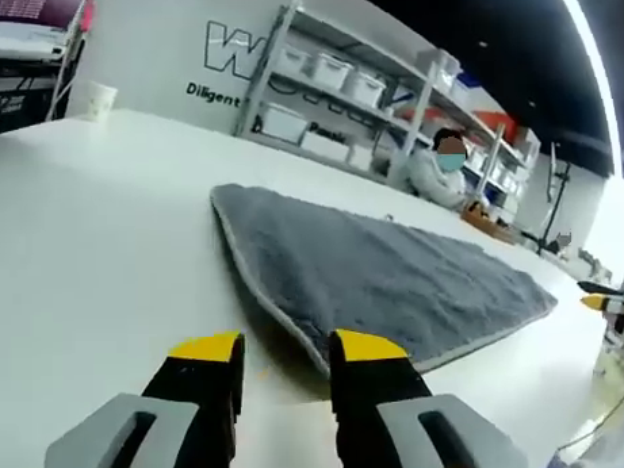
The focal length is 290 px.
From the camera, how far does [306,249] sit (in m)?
0.280

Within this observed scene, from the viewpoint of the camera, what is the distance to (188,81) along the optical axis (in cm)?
220.1

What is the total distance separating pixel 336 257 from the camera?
29.0cm

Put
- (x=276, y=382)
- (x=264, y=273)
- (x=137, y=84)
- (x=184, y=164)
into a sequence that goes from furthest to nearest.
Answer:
(x=137, y=84), (x=184, y=164), (x=264, y=273), (x=276, y=382)

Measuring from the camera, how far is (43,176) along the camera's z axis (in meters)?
0.188

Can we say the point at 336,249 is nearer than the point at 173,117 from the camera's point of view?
Yes

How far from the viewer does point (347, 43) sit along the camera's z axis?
2263 millimetres

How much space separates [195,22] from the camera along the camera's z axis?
76.32 inches

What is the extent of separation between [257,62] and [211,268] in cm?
274.8

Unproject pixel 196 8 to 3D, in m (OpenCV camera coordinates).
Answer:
(-1.014, -2.050, 1.870)

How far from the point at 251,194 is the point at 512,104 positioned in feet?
16.689

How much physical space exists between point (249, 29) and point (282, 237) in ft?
9.010

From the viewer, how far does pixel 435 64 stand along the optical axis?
7.556 feet

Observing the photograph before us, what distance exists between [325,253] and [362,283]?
0.052 metres

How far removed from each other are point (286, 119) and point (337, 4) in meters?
1.523

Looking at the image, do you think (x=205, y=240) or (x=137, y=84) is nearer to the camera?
(x=205, y=240)

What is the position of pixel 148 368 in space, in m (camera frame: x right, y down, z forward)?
(-0.069, 0.061, 0.101)

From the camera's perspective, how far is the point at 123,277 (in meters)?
0.143

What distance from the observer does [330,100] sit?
278.0 centimetres

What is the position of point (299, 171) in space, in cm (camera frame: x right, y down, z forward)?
(-3.3, -17.7, 79.6)

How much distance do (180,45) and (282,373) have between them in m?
2.820

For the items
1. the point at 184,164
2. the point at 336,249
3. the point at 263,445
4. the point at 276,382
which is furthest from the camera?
the point at 184,164

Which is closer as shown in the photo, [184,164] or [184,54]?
[184,164]
